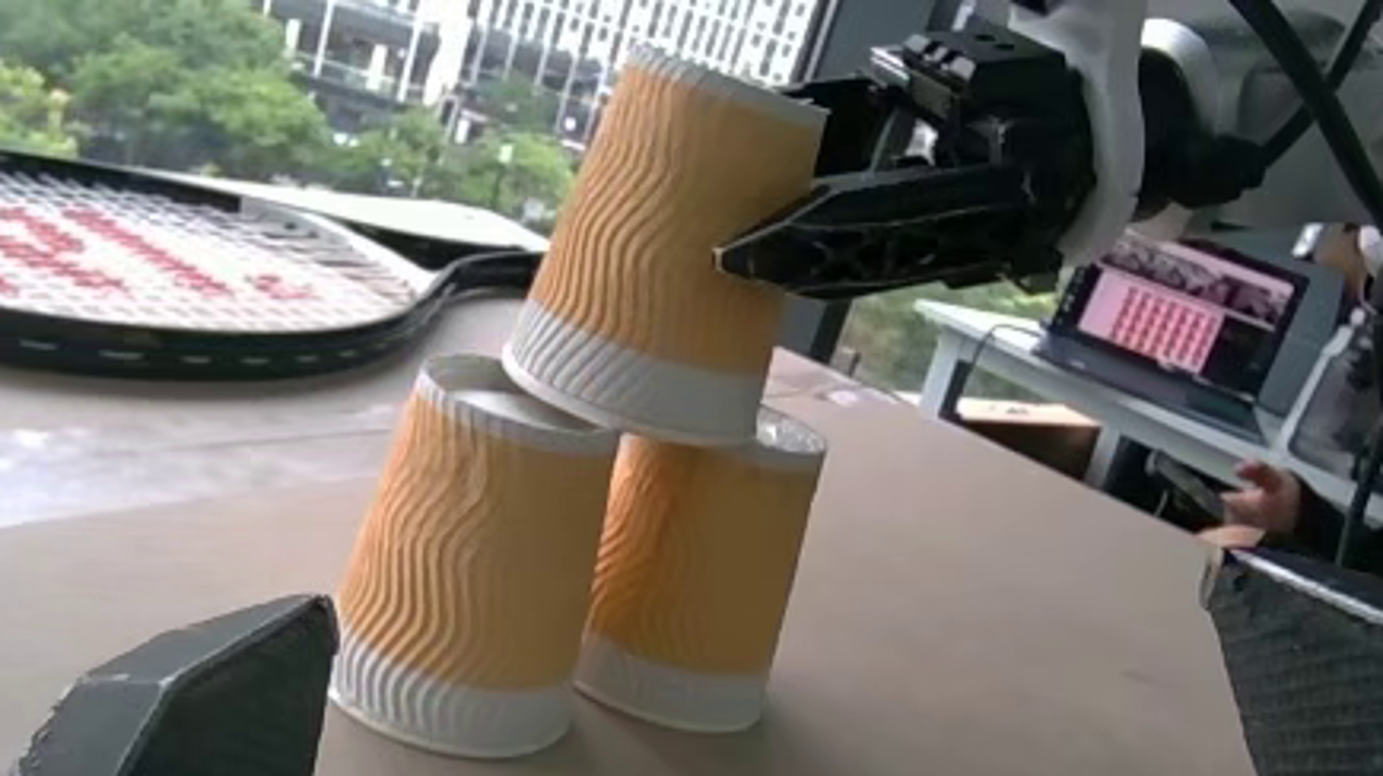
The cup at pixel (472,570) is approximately 5.8 centimetres in width.
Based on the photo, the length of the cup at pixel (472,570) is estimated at 10.2 centimetres.
